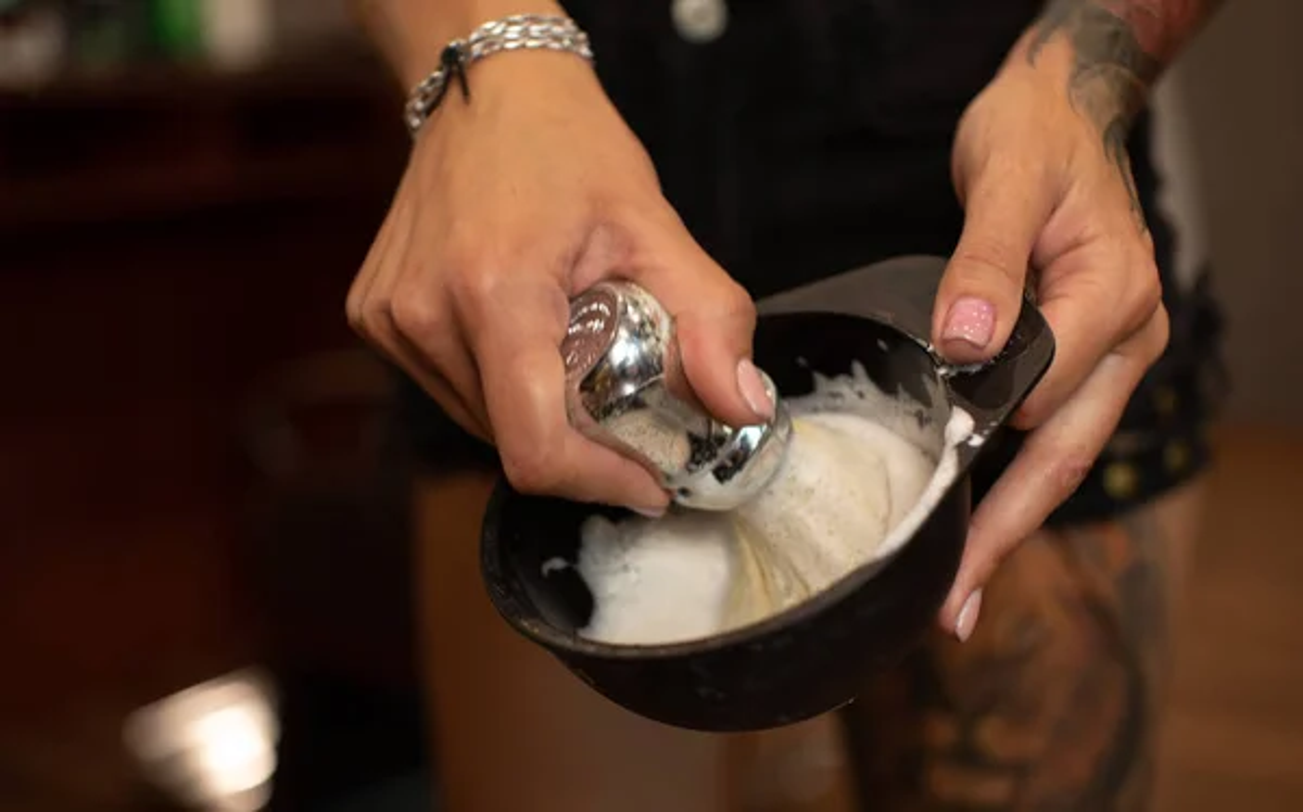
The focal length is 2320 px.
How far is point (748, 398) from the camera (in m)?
0.613
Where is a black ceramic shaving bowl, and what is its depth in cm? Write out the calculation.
Location: (830, 617)
Edges: (600, 691), (1030, 305)
Span in pixels = √((1030 − 600)² + (691 − 305)²) = 578 px
Actual span ≈ 14.8 cm
Distance = focal length × actual span ÷ span in pixels = 2320 × 14.8 ÷ 578 = 59.4 cm
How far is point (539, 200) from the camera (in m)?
0.627
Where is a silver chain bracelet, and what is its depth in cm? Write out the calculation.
Location: (487, 48)
Edges: (407, 100), (572, 20)
Span in pixels = √((572 − 407)² + (100 − 20)²) = 183 px
Actual span ≈ 5.4 cm
Distance = focal length × actual span ÷ span in pixels = 2320 × 5.4 ÷ 183 = 68.5 cm
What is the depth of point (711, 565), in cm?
68.3
